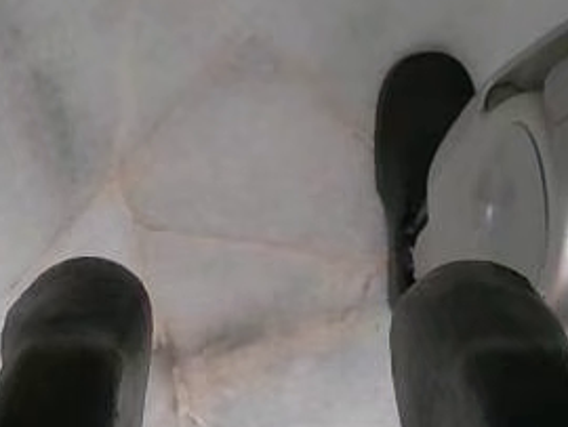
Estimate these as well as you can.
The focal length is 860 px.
Prompt: Need depth of the spot at pixel (287, 129) from the camera.
Response: 58.6 cm

Prompt: How far is the spot at pixel (373, 266) from where the picture was taken?
Response: 60.0 cm

Prompt: What's the depth of the spot at pixel (436, 83) in this frame?
Response: 56.2 cm

Prompt: Estimate the distance from the camera to the spot at pixel (383, 137).
Response: 57.3 cm

Prompt: Tell me the distance between the spot at pixel (85, 163) and the spot at pixel (436, 83).
Response: 24.2 cm

Prompt: Estimate the real-world distance between the spot at pixel (287, 129) and the spot at pixel (533, 377).
Response: 51.5 cm

